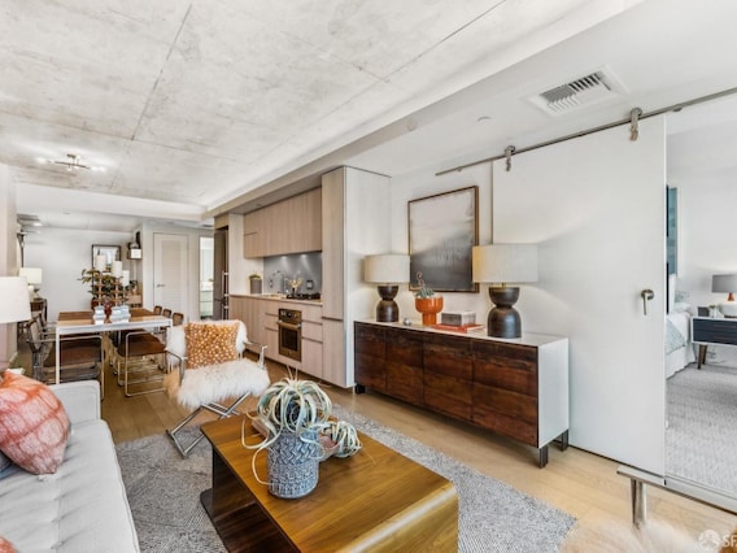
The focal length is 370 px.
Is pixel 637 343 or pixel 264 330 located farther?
pixel 264 330

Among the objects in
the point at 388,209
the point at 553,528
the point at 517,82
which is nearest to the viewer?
the point at 553,528

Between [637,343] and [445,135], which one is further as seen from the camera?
[445,135]

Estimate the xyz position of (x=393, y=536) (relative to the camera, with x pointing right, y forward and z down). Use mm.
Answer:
(84, 1224, 857)

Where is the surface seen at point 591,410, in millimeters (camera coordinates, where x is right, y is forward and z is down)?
(1586, 2633, 956)

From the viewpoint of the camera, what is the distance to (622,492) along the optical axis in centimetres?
214

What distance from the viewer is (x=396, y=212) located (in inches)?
163

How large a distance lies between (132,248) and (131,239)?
1614 mm

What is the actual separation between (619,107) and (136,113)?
3.73 metres

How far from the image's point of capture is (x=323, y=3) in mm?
1897

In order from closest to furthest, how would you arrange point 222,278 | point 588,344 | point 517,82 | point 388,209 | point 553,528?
1. point 553,528
2. point 517,82
3. point 588,344
4. point 388,209
5. point 222,278

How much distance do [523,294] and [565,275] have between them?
36 centimetres

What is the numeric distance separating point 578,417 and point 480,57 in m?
2.57

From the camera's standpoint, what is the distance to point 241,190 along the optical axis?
228 inches

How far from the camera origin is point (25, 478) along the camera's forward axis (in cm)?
148

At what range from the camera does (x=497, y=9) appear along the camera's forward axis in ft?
6.36

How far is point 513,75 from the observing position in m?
2.21

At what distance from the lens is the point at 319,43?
87.6 inches

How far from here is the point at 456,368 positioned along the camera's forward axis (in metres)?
2.91

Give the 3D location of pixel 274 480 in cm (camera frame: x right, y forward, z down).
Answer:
(-34, 134, 74)

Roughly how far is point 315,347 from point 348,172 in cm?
199

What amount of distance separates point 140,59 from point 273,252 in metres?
3.36

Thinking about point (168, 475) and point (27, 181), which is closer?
point (168, 475)
